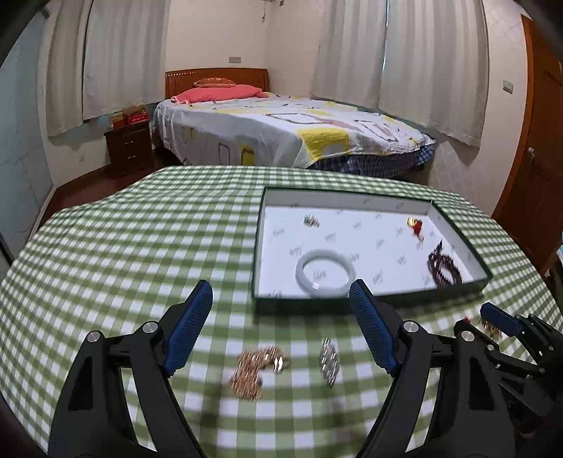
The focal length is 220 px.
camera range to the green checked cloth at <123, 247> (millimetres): 253
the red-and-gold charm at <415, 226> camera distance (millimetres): 321
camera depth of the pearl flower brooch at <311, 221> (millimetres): 325
